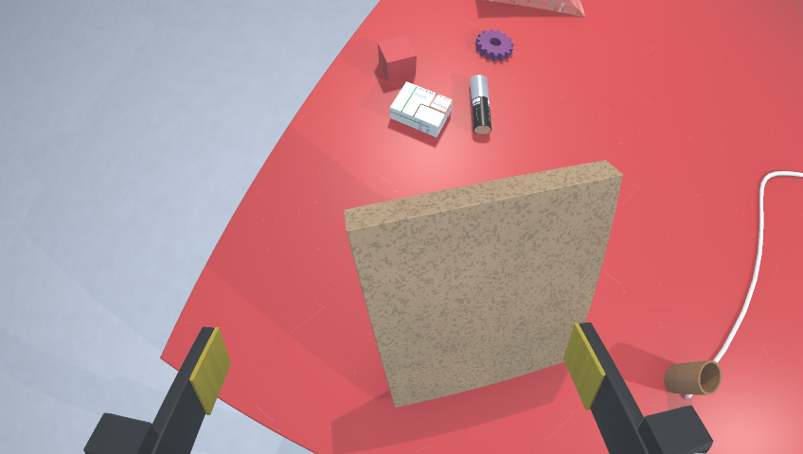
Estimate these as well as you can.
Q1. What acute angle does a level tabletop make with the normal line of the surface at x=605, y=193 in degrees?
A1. roughly 35°

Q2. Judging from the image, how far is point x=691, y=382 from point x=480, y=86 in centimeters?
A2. roughly 35.1 cm

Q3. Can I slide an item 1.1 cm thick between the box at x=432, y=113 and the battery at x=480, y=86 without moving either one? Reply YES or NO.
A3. YES

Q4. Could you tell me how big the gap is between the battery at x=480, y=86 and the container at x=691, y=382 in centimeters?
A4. roughly 29.6 cm

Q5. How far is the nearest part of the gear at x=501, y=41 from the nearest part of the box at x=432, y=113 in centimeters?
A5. roughly 9.0 cm

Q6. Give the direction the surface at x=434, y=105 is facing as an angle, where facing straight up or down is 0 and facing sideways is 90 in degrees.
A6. roughly 0°

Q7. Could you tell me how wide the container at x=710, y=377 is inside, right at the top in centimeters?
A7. roughly 2.7 cm

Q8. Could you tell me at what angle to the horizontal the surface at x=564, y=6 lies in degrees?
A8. roughly 90°

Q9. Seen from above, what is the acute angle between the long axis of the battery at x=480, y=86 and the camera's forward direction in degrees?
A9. roughly 1°

